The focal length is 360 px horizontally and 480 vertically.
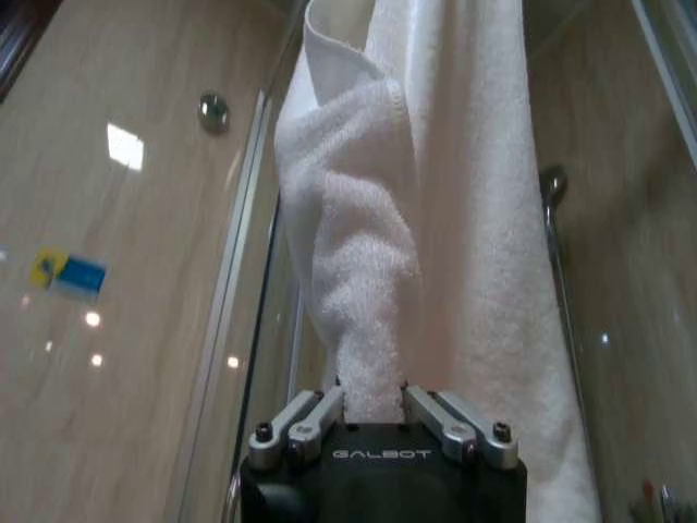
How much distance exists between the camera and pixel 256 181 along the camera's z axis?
1.029m

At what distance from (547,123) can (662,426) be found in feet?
2.575

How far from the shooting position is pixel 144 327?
0.802m

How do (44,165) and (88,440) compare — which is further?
(44,165)

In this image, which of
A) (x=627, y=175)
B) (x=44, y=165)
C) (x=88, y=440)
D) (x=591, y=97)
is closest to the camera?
(x=88, y=440)

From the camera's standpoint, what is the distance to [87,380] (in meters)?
0.721

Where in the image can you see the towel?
(376,272)

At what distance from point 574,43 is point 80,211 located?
4.990ft

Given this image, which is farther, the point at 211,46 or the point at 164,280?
the point at 211,46

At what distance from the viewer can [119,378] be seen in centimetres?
74.9

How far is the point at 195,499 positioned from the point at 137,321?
322 millimetres

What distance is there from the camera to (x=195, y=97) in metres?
1.048

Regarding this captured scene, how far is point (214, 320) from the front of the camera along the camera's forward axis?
862 mm

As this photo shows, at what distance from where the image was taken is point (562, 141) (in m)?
1.147

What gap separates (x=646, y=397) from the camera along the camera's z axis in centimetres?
78.8

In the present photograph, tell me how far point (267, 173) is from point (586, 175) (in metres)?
0.951

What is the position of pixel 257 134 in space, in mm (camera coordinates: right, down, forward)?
(-285, -305, 1093)

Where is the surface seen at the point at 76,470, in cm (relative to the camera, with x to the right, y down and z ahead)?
(-52.2, 29.4, 67.1)
